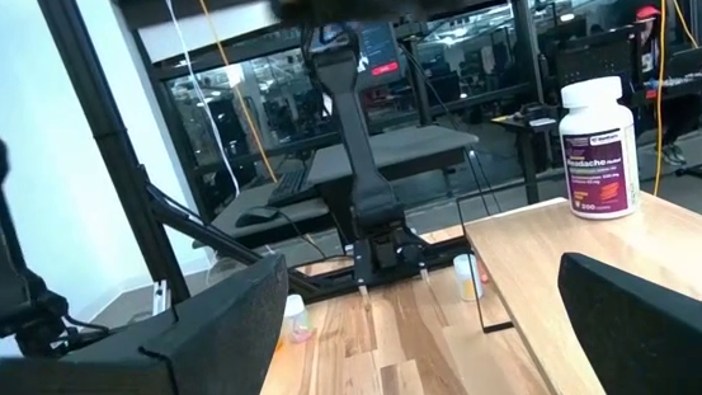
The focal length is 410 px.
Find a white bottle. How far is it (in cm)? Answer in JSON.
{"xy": [598, 136], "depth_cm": 37.5}
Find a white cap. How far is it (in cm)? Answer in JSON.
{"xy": [583, 93], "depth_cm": 37.0}
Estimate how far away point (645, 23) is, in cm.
241.4
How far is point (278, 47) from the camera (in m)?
3.668
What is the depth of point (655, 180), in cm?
315.5
